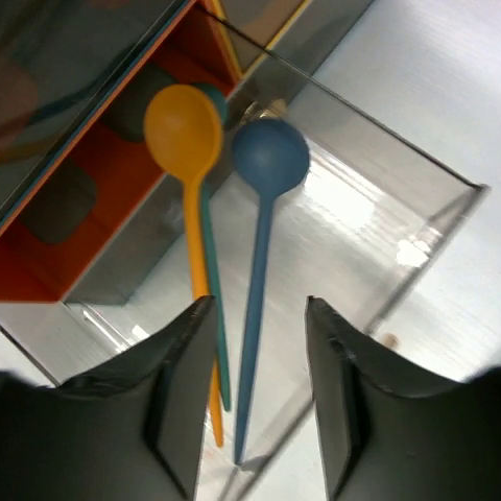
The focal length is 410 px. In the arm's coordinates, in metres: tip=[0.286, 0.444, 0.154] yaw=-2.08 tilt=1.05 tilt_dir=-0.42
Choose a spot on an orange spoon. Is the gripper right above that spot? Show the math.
Orange spoon: at (183, 130)
Spot straight below the gripper: (293, 317)
Gap right in the picture ≈ -0.043 m
Gap up in the picture ≈ 0.087 m
Picture right, in the arm's axes = (cos(yaw), sin(yaw)) = (cos(-2.08), sin(-2.08)) = (-0.487, -0.873)
Picture up, in the arm's axes = (-sin(yaw), cos(yaw)) = (0.873, -0.487)
Move = gap right * picture right + gap up * picture up = -0.043 * (-0.487, -0.873) + 0.087 * (0.873, -0.487) = (0.097, -0.005) m
Target = tip + move = (0.286, 0.444) + (0.097, -0.005) = (0.383, 0.439) m
Distance to move = sqrt(0.097^2 + (-0.005)^2) = 0.097 m
Lined up (within 0.02 m)? 0.097 >= 0.02, so no
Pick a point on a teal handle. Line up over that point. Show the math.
Teal handle: at (223, 367)
Spot straight below the gripper: (293, 317)
Gap right in the picture ≈ -0.028 m
Gap up in the picture ≈ -0.028 m
Picture right, in the arm's axes = (cos(yaw), sin(yaw)) = (cos(-2.08), sin(-2.08)) = (-0.487, -0.873)
Picture up, in the arm's axes = (-sin(yaw), cos(yaw)) = (0.873, -0.487)
Move = gap right * picture right + gap up * picture up = -0.028 * (-0.487, -0.873) + (-0.028) * (0.873, -0.487) = (-0.011, 0.038) m
Target = tip + move = (0.286, 0.444) + (-0.011, 0.038) = (0.275, 0.482) m
Distance to move = sqrt((-0.011)^2 + 0.038^2) = 0.040 m
Lined up already (within 0.02 m)? 0.040 >= 0.02, so no
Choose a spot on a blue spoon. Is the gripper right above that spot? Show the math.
Blue spoon: at (269, 157)
Spot straight below the gripper: (293, 317)
Gap right in the picture ≈ -0.002 m
Gap up in the picture ≈ 0.075 m
Picture right, in the arm's axes = (cos(yaw), sin(yaw)) = (cos(-2.08), sin(-2.08)) = (-0.487, -0.873)
Picture up, in the arm's axes = (-sin(yaw), cos(yaw)) = (0.873, -0.487)
Move = gap right * picture right + gap up * picture up = -0.002 * (-0.487, -0.873) + 0.075 * (0.873, -0.487) = (0.066, -0.035) m
Target = tip + move = (0.286, 0.444) + (0.066, -0.035) = (0.352, 0.409) m
Distance to move = sqrt(0.066^2 + (-0.035)^2) = 0.075 m
Lined up (within 0.02 m)? 0.075 >= 0.02, so no
